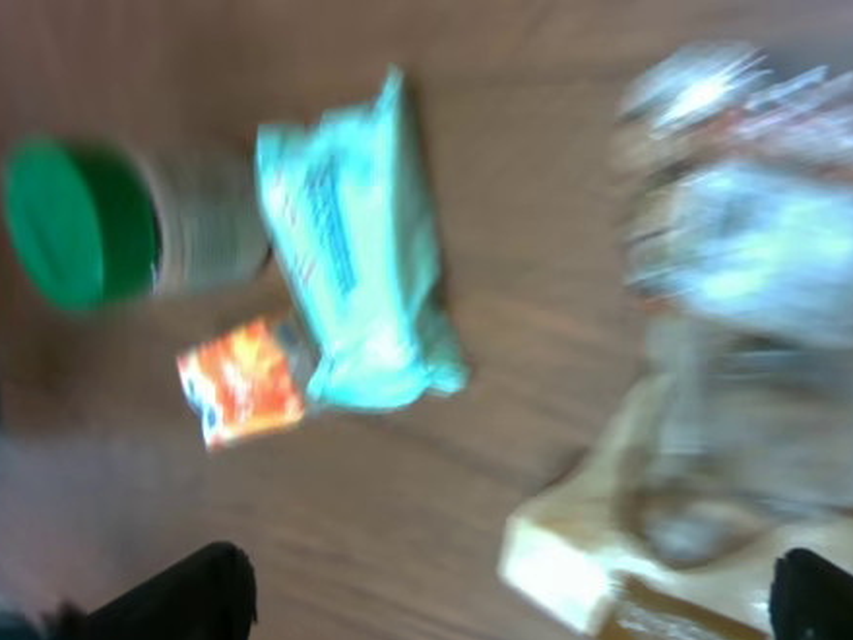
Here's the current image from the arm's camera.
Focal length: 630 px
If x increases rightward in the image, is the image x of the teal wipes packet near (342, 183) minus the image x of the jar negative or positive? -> Positive
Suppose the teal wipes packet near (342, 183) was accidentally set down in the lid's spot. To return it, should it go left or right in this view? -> Right
